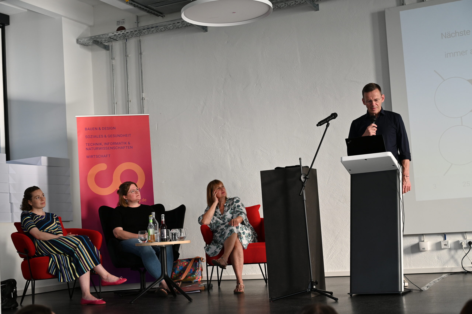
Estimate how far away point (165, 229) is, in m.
4.34
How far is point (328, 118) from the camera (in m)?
3.62
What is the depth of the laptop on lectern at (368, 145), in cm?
330.3
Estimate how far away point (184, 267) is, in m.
5.44
